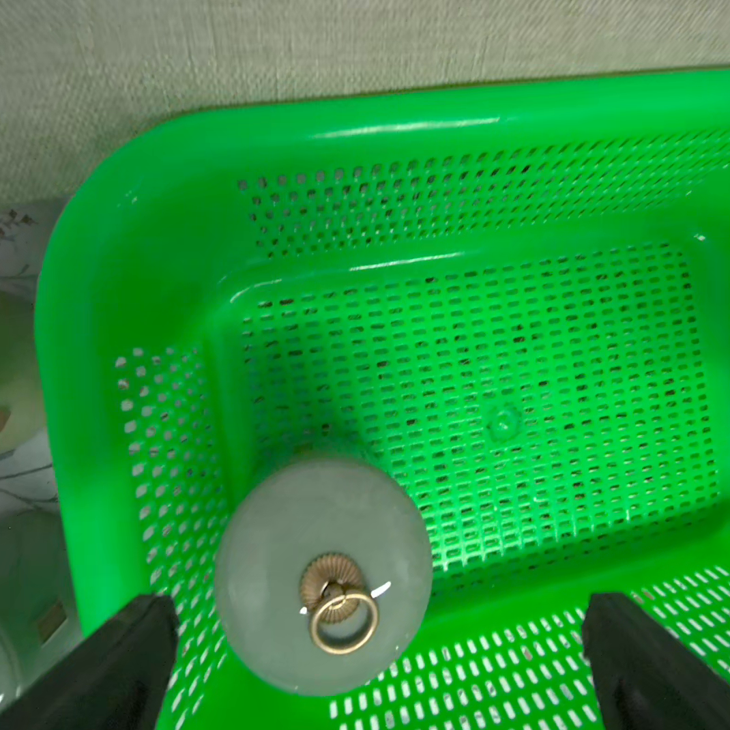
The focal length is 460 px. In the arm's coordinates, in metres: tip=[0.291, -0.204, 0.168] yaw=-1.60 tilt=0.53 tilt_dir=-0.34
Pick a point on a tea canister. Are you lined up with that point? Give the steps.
Tea canister: pixel (322, 570)
Spot straight below the gripper: (358, 516)
Error right in the image ~ -0.013 m
Error up in the image ~ -0.015 m
Image right, in the arm's axes = (cos(yaw), sin(yaw)) = (cos(-1.60), sin(-1.60)) = (-0.029, -1.000)
Image up, in the arm's axes = (-sin(yaw), cos(yaw)) = (1.000, -0.029)
Move = error right * image right + error up * image up = -0.013 * (-0.029, -1.000) + (-0.015) * (1.000, -0.029) = (-0.015, 0.013) m
Goal = tip + move = (0.291, -0.204) + (-0.015, 0.013) = (0.276, -0.191) m
Distance to move = sqrt((-0.015)**2 + 0.013**2) = 0.01985 m
Lined up (within 0.02 m)? 0.01985 < 0.02, so yes
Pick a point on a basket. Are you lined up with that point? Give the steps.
Basket: pixel (548, 106)
Spot straight below the gripper: (358, 516)
Error right in the image ~ 0.072 m
Error up in the image ~ 0.142 m
Image right, in the arm's axes = (cos(yaw), sin(yaw)) = (cos(-1.60), sin(-1.60)) = (-0.029, -1.000)
Image up, in the arm's axes = (-sin(yaw), cos(yaw)) = (1.000, -0.029)
Move = error right * image right + error up * image up = 0.072 * (-0.029, -1.000) + 0.142 * (1.000, -0.029) = (0.140, -0.076) m
Goal = tip + move = (0.291, -0.204) + (0.140, -0.076) = (0.431, -0.280) m
Distance to move = sqrt(0.140**2 + (-0.076)**2) = 0.159 m
Lined up (within 0.02 m)? 0.159 >= 0.02, so no
